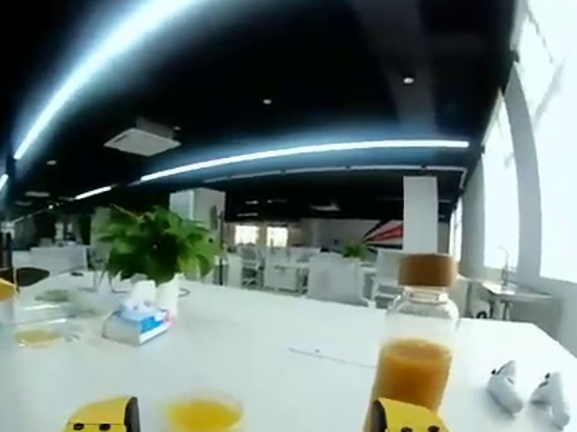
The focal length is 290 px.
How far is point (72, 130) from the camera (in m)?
3.451
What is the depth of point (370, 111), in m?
3.159
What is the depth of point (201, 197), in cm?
538.1
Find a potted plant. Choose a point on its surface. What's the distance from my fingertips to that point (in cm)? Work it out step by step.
Where the fingertips would meet: pixel (286, 380), depth ≈ 12.8 cm
Potted plant: pixel (158, 245), depth ≈ 73.5 cm
Ahead = object depth - fingertip depth = 73.5 - 12.8 = 60.7 cm
Right of the fingertips ≈ -28.3 cm
Down from the fingertips ≈ -9.4 cm
Distance = √(ahead² + right² + down²) = √(60.7² + (-28.3)² + (-9.4)²) = 67.6 cm
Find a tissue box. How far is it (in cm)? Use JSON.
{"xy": [130, 327], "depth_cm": 56.2}
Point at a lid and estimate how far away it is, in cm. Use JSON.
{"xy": [419, 269], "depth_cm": 20.2}
